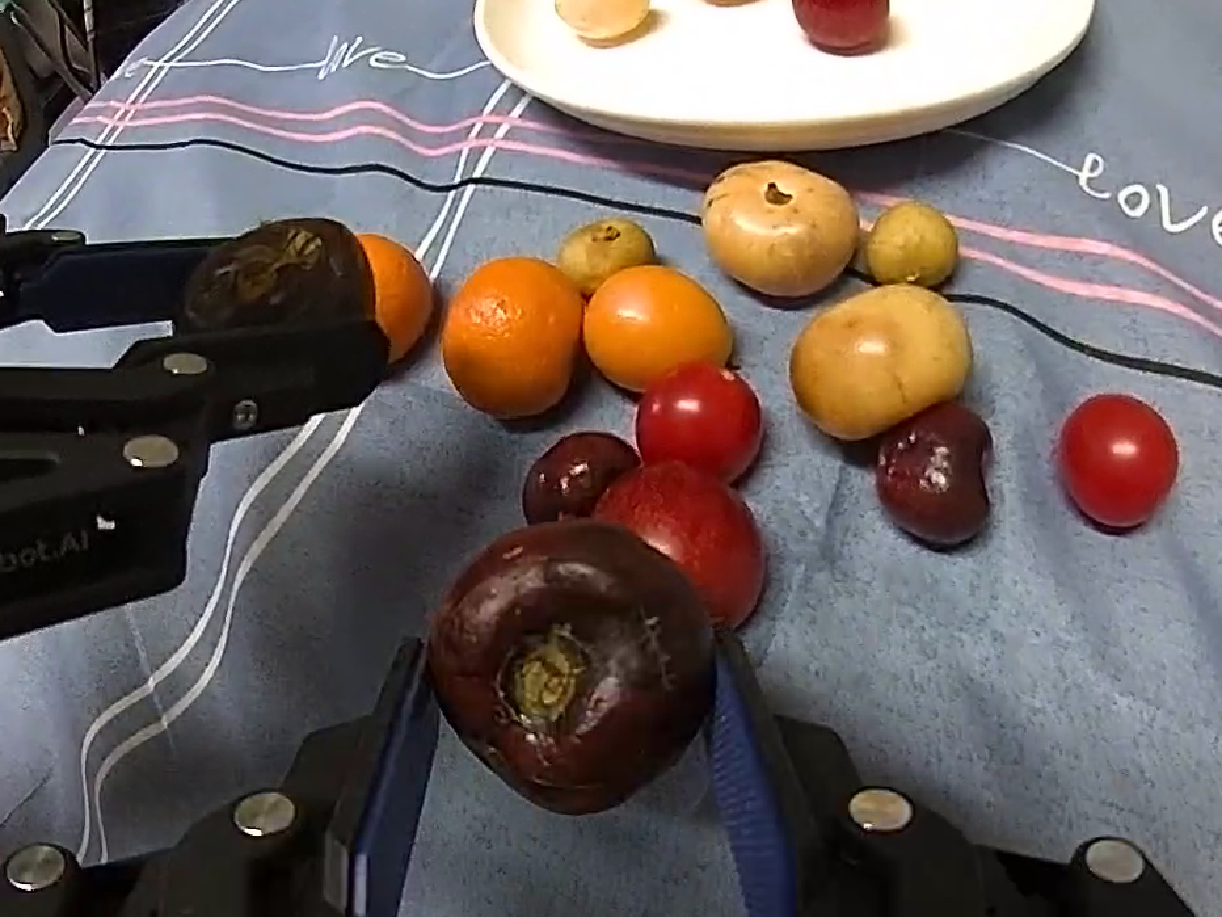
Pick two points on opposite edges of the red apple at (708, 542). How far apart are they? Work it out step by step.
Actual size ≈ 3.9 cm
Edge pixels: (628, 473), (761, 588)
Size in pixels = √((761 - 628)² + (588 - 473)²) = 176 px
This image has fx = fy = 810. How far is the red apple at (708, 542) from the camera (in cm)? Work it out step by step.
Depth = focal length × actual size / size in pixels = 810 × 3.9 / 176 = 17.9 cm
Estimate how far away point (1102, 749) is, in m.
0.14
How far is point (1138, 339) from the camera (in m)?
0.18
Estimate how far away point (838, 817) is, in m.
0.08
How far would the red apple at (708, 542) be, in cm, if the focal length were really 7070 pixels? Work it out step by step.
Depth = focal length × actual size / size in pixels = 7070 × 3.9 / 176 = 156.7 cm
